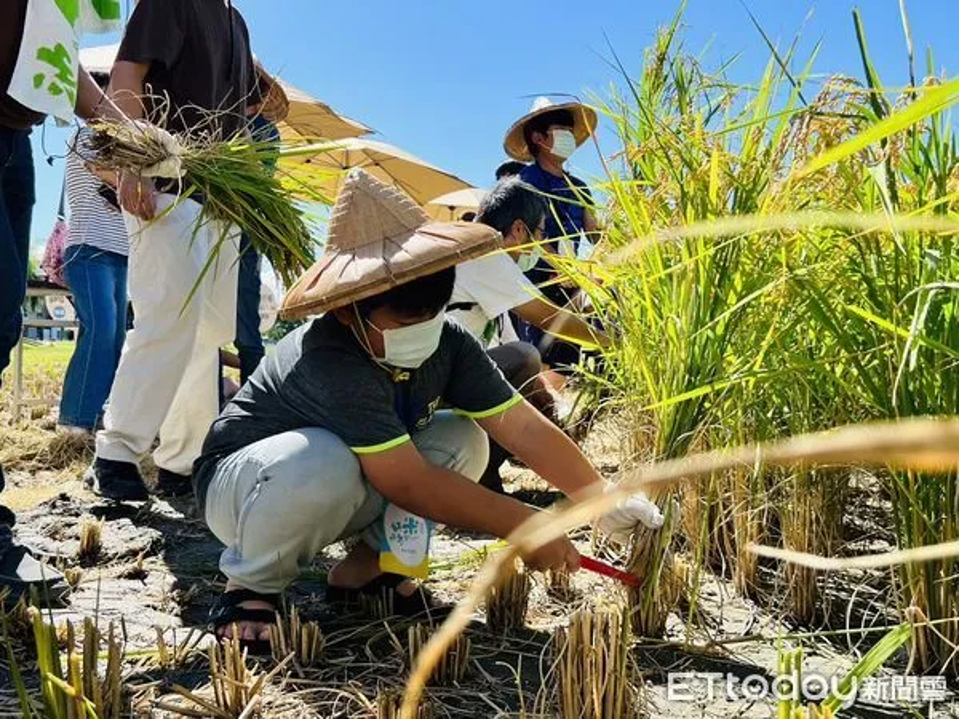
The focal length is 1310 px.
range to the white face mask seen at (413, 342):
224 cm
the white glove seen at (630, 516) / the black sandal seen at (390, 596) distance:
49 cm
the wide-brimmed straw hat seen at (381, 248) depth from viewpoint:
224 cm
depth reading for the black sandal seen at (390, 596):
237 cm
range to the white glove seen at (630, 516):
217 cm
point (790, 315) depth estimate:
218 cm
